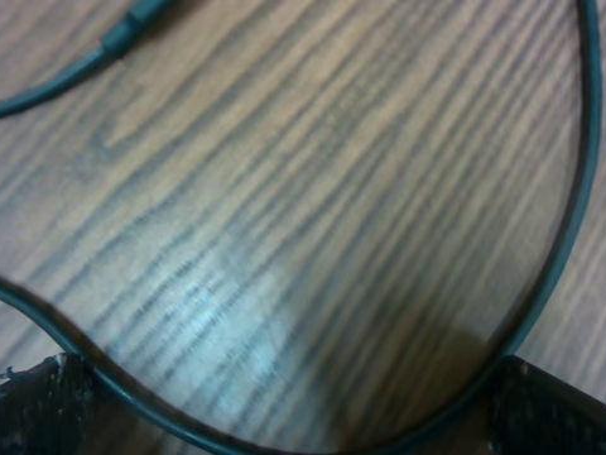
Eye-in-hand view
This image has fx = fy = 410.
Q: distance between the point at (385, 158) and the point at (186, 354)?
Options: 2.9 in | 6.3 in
2.9 in
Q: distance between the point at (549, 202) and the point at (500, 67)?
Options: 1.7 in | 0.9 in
1.7 in
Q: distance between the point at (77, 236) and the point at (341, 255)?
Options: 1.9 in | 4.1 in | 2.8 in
2.8 in
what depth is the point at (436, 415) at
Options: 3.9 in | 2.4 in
3.9 in
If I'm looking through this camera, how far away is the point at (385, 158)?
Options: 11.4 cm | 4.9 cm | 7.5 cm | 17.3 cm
11.4 cm
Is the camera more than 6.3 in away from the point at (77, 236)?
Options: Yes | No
No
